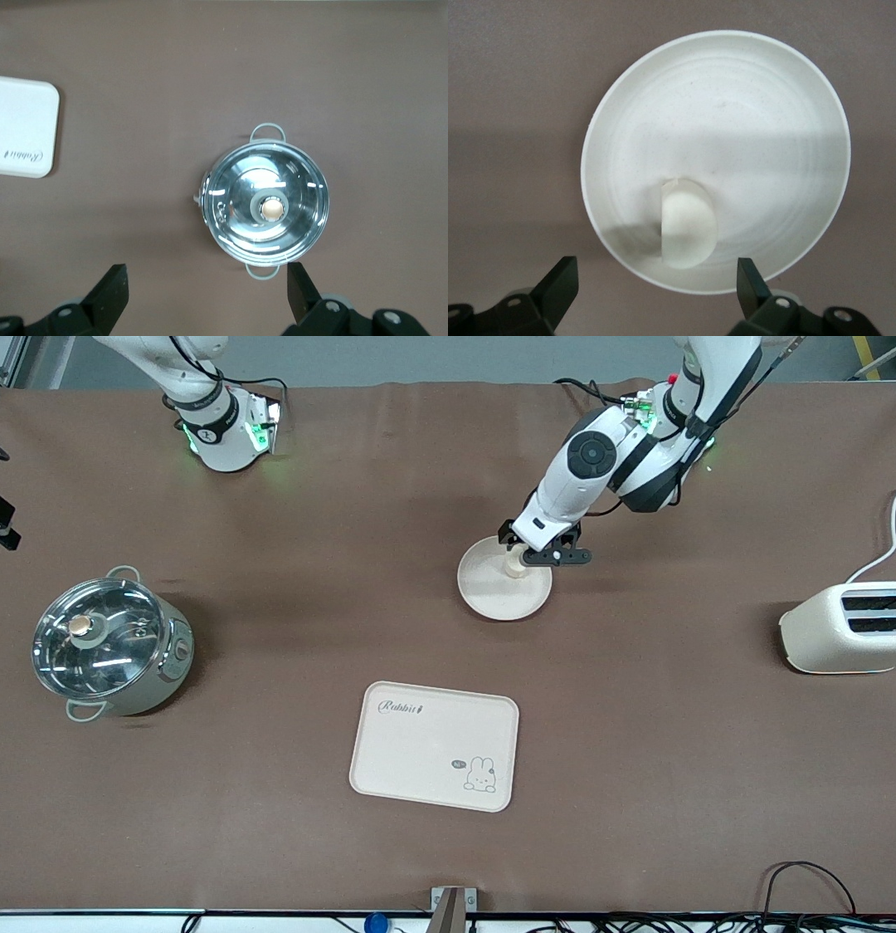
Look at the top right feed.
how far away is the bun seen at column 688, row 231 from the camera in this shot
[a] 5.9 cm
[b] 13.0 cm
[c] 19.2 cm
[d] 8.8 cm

[c]

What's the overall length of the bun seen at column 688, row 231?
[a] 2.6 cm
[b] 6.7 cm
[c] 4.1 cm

[b]

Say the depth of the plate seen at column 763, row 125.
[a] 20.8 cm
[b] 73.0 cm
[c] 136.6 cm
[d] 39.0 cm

[a]

